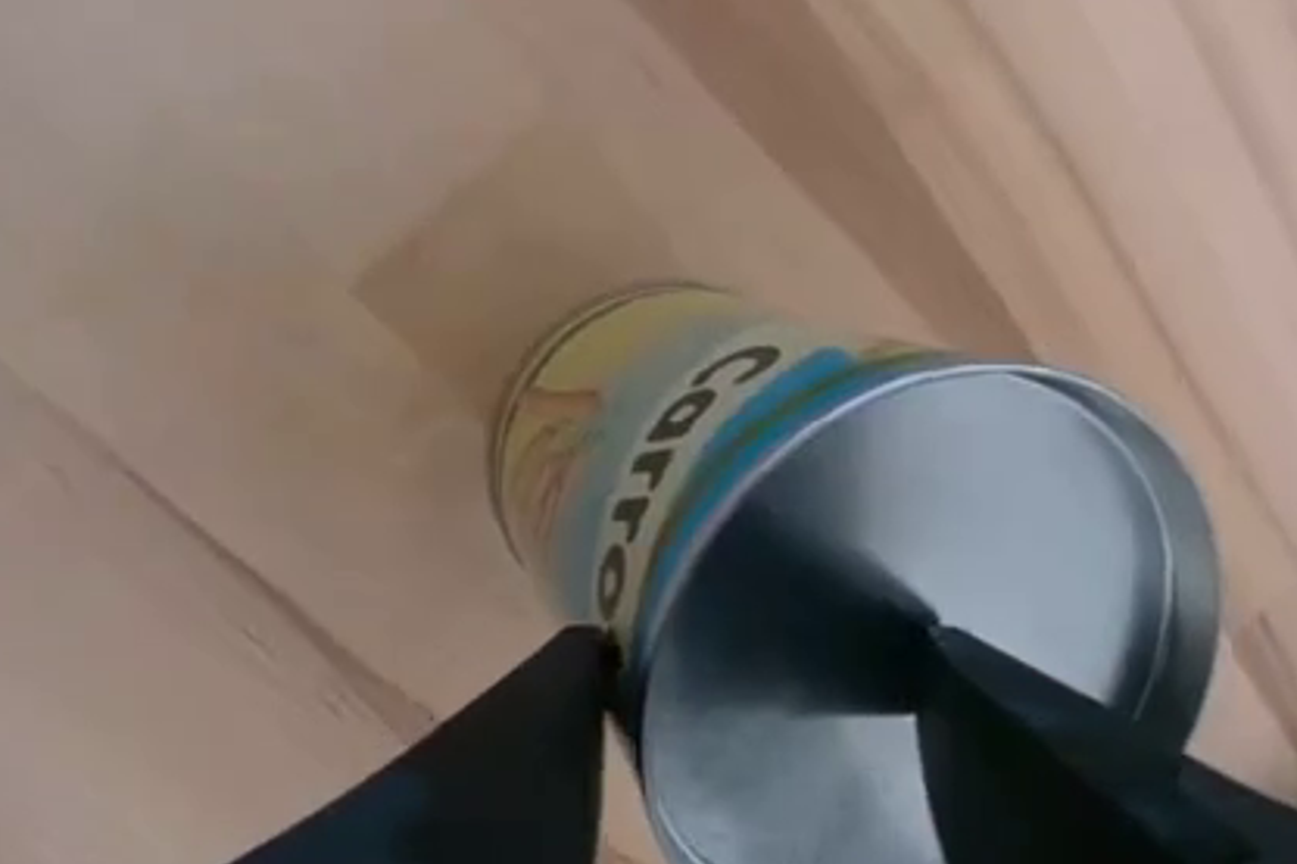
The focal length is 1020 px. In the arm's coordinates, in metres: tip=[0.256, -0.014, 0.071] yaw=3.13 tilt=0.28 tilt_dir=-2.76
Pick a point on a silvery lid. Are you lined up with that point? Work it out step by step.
Silvery lid: pixel (1002, 541)
Spot straight below the gripper: (771, 663)
Gap right in the image ≈ 0.024 m
Gap up in the image ≈ 0.013 m
Image right, in the arm's axes = (cos(yaw), sin(yaw)) = (cos(3.13), sin(3.13)) = (-1.000, 0.012)
Image up, in the arm's axes = (-sin(yaw), cos(yaw)) = (-0.012, -1.000)
Move = gap right * image right + gap up * image up = 0.024 * (-1.000, 0.012) + 0.013 * (-0.012, -1.000) = (-0.024, -0.013) m
Target = tip + move = (0.256, -0.014) + (-0.024, -0.013) = (0.232, -0.027) m
Length of the move = sqrt((-0.024)^2 + (-0.013)^2) = 0.027 m
Lined up (within 0.02 m)? 0.027 >= 0.02, so no
